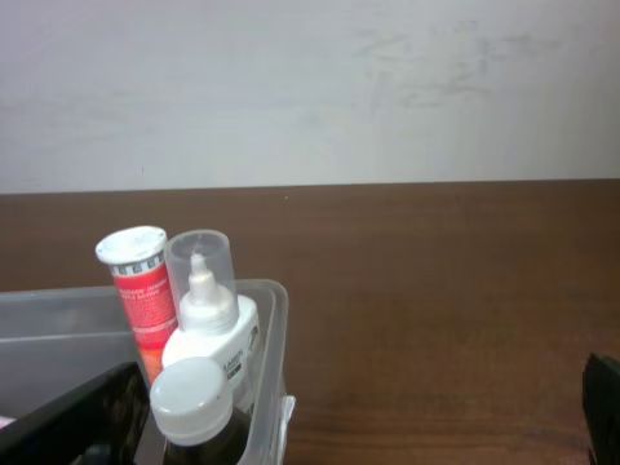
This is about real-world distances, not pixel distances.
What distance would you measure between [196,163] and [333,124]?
212mm

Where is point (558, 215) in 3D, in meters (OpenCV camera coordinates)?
(0.306, -0.022, 0.488)

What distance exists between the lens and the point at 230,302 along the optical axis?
216 millimetres

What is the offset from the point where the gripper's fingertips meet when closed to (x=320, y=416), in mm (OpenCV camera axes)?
(0, 90, 190)

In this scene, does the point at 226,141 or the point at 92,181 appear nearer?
the point at 226,141

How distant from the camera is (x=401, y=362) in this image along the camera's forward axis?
1.043 ft

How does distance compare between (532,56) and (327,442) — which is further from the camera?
(532,56)

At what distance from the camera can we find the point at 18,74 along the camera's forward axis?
0.61 meters

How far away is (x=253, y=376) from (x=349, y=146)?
42.4cm

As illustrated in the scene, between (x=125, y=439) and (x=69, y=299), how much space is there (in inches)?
8.47

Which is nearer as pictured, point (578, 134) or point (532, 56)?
point (532, 56)

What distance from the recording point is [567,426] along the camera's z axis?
0.25 m

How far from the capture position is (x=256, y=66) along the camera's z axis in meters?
0.56

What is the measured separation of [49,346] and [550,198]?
1.829 feet

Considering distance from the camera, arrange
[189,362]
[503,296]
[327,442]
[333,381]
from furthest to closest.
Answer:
[503,296] > [333,381] > [327,442] > [189,362]

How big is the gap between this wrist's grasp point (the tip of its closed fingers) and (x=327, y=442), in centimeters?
20.0

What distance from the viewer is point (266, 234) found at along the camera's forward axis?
51.4 centimetres

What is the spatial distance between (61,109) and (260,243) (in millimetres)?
369

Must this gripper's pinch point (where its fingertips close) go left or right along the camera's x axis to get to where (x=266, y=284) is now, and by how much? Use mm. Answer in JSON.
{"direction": "left", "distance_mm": 33}

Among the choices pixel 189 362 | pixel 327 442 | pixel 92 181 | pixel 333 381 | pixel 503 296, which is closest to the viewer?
pixel 189 362

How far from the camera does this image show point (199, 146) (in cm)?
62.5

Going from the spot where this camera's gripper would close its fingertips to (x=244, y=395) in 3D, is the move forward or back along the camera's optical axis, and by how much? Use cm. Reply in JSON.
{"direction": "forward", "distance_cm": 13.7}

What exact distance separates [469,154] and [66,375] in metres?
0.53

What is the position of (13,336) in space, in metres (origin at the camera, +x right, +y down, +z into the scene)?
(-0.191, 0.067, 0.288)

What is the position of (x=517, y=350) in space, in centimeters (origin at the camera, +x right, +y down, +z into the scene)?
(16.2, 9.2, 31.3)

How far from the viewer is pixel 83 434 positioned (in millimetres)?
74

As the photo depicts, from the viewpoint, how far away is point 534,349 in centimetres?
31.3
